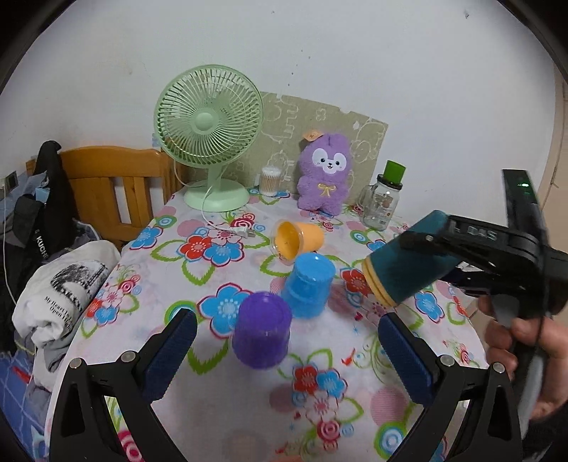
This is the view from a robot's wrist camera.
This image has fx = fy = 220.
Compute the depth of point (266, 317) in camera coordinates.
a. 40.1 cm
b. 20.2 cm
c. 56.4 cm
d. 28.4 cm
b

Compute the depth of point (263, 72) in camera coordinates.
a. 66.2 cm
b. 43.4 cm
b

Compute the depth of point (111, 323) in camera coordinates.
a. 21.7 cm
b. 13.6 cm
a

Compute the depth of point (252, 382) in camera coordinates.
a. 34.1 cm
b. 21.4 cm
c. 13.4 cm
b

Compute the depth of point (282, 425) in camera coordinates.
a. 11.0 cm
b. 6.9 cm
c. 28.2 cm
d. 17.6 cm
d

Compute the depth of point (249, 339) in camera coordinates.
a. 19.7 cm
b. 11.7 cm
a

